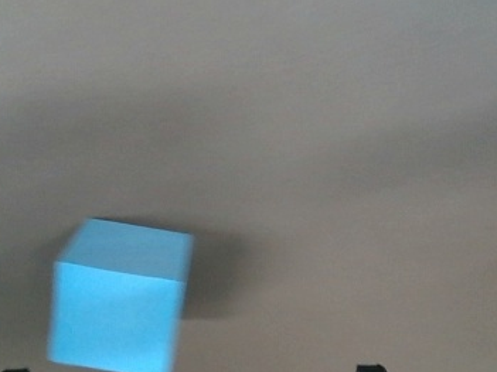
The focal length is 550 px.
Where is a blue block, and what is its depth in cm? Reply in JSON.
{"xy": [119, 270], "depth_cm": 24.9}
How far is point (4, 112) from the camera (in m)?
0.304
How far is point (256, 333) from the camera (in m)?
0.342
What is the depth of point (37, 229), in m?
0.324
